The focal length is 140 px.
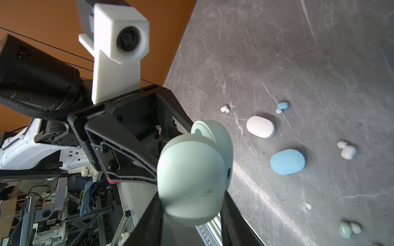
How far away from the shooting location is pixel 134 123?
154 mm

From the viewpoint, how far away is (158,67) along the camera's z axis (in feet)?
2.221

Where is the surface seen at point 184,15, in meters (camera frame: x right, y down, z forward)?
(-0.038, -0.433, 0.613)

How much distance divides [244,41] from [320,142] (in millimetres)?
297

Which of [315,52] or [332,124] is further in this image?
[315,52]

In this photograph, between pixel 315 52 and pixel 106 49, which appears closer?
pixel 106 49

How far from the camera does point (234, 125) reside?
0.382 meters

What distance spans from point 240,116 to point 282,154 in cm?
13.2

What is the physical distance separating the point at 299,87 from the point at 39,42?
2.493ft

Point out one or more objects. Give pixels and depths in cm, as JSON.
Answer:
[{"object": "mint green charging case", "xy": [192, 181], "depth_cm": 7.3}]

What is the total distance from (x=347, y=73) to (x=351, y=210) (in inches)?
8.41

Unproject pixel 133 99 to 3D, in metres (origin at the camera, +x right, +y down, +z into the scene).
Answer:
(-0.061, -0.020, 0.142)

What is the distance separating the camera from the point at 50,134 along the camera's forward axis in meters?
0.203

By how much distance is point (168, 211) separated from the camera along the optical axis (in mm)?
78

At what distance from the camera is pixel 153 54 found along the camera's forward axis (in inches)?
25.25

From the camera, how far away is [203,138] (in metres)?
0.075

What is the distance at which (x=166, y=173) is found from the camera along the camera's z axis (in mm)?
74

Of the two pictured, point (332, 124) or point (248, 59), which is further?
point (248, 59)
